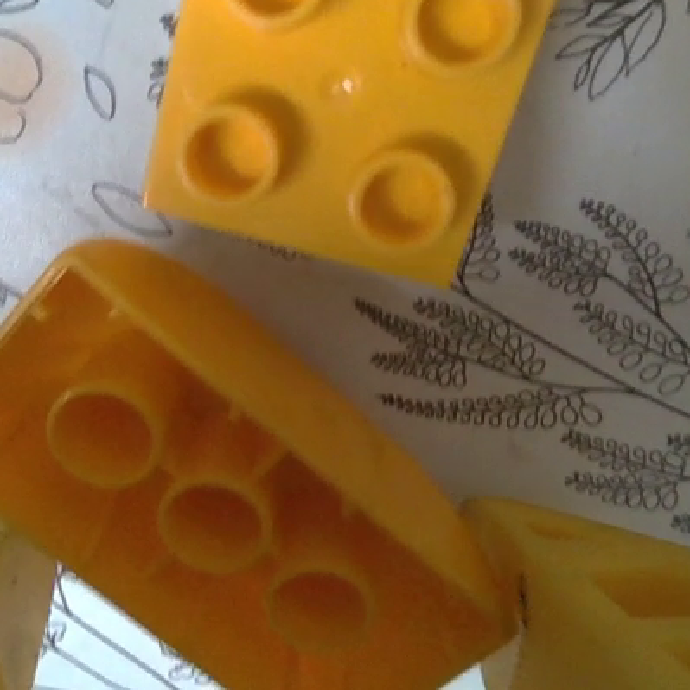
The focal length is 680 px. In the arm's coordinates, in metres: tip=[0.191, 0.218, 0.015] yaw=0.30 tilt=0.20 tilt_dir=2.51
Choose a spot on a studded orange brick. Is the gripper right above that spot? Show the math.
Studded orange brick: at (372, 52)
Where the gripper would land: (255, 531)
Gap right in the picture ≈ 0.013 m
Gap up in the picture ≈ 0.062 m
Picture right, in the arm's axes = (cos(yaw), sin(yaw)) = (cos(0.30), sin(0.30)) = (0.955, 0.296)
Picture up, in the arm's axes = (-sin(yaw), cos(yaw)) = (-0.296, 0.955)
Move = gap right × picture right + gap up × picture up = 0.013 × (0.955, 0.296) + 0.062 × (-0.296, 0.955) = (-0.006, 0.063) m
Goal = tip + move = (0.191, 0.218) + (-0.006, 0.063) = (0.185, 0.281) m
Distance to move = √((-0.006)² + 0.063²) = 0.063 m
Lined up (within 0.02 m)? 0.063 ≥ 0.02, so no
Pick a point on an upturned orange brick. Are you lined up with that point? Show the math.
Upturned orange brick: at (210, 502)
Where the gripper would land: (255, 531)
Gap right in the picture ≈ -0.003 m
Gap up in the picture ≈ 0.014 m
Picture right, in the arm's axes = (cos(yaw), sin(yaw)) = (cos(0.30), sin(0.30)) = (0.955, 0.296)
Picture up, in the arm's axes = (-sin(yaw), cos(yaw)) = (-0.296, 0.955)
Move = gap right × picture right + gap up × picture up = -0.003 × (0.955, 0.296) + 0.014 × (-0.296, 0.955) = (-0.007, 0.012) m
Goal = tip + move = (0.191, 0.218) + (-0.007, 0.012) = (0.184, 0.230) m
Distance to move = √((-0.007)² + 0.012²) = 0.014 m
Lined up (within 0.02 m)? 0.014 < 0.02, so yes
